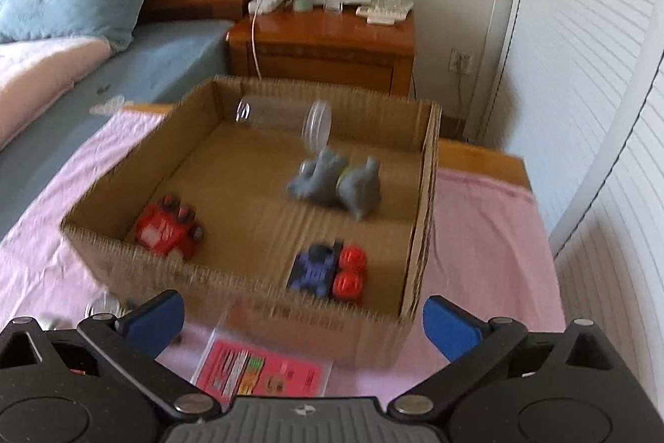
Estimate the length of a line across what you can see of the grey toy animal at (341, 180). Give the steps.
Actual size ≈ 7.1 cm
Opposite edges: (301, 166), (380, 194)
Size in pixels = √((380 − 301)² + (194 − 166)²) = 84 px
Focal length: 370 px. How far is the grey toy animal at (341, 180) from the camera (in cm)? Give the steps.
Depth = focal length × actual size ÷ size in pixels = 370 × 7.1 ÷ 84 = 31.3 cm
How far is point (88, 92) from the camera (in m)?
0.724
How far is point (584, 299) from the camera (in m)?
0.449
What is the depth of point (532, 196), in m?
0.356
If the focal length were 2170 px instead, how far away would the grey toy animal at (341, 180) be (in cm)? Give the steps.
Depth = focal length × actual size ÷ size in pixels = 2170 × 7.1 ÷ 84 = 183.4 cm
